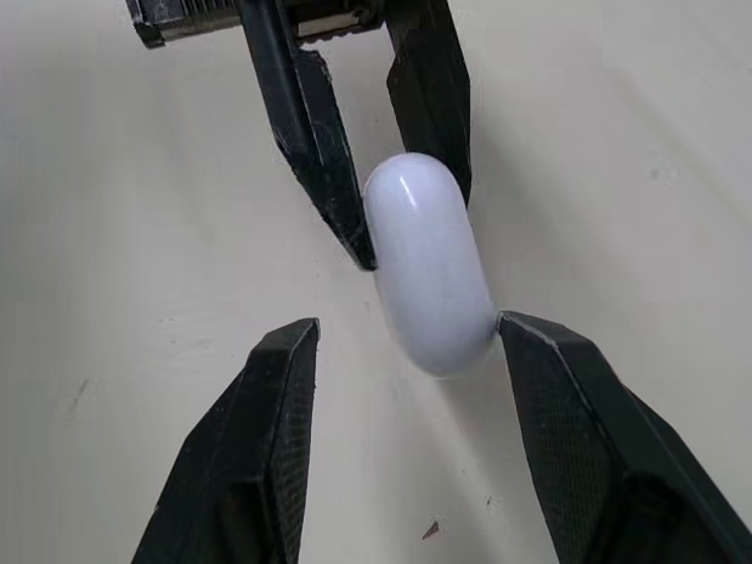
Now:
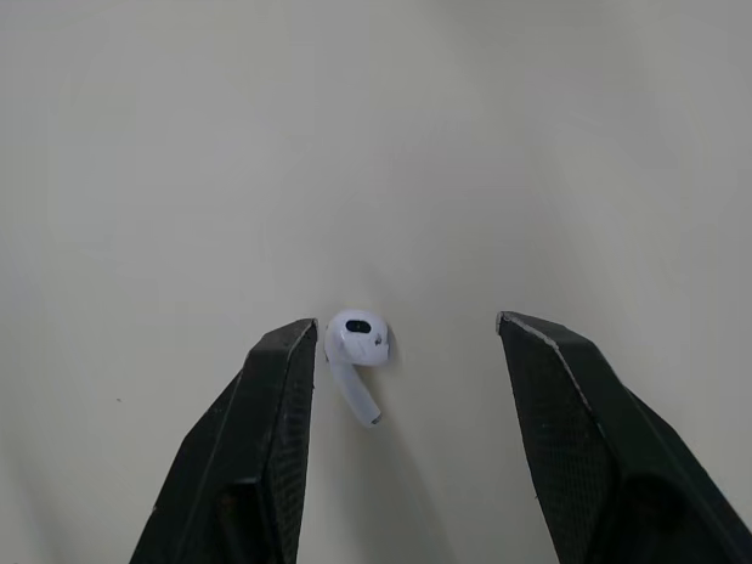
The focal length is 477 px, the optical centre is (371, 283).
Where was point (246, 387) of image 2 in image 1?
on the gripper
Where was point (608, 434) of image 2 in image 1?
on the gripper
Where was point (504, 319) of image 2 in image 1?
on the gripper
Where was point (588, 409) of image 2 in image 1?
on the gripper
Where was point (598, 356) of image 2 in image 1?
on the gripper
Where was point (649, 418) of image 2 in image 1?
on the gripper
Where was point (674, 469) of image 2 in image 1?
on the gripper
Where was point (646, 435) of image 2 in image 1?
on the gripper
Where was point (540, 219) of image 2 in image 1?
out of view
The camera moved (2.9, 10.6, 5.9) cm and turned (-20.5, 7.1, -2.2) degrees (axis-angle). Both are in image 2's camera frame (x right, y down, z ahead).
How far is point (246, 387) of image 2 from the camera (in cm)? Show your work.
Same point in image 1: it moves with the camera, so can't triangulate
Depth by eye ~ 7.1 cm
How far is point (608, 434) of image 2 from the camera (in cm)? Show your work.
Same point in image 1: it moves with the camera, so can't triangulate
Depth by eye ~ 6.2 cm
